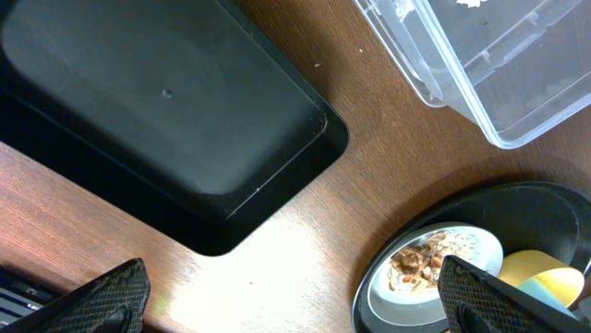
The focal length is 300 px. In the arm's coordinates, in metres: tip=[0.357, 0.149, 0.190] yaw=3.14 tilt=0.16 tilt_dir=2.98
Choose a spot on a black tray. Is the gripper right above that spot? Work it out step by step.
Black tray: pixel (161, 105)
Spot straight below the gripper: (262, 102)
Offset right in the image: about -0.088 m
Offset up in the image: about 0.000 m
Image right, in the arm's axes = (cos(yaw), sin(yaw)) = (cos(3.14), sin(3.14)) = (-1.000, 0.002)
Image up, in the arm's axes = (-sin(yaw), cos(yaw)) = (-0.002, -1.000)
Move = offset right * image right + offset up * image up = -0.088 * (-1.000, 0.002) + 0.000 * (-0.002, -1.000) = (0.088, 0.000) m
Goal = tip + move = (0.357, 0.149) + (0.088, 0.000) = (0.445, 0.149) m
Distance to move = sqrt(0.088^2 + 0.000^2) = 0.088 m
Lined up (within 0.02 m)? 0.088 >= 0.02, so no
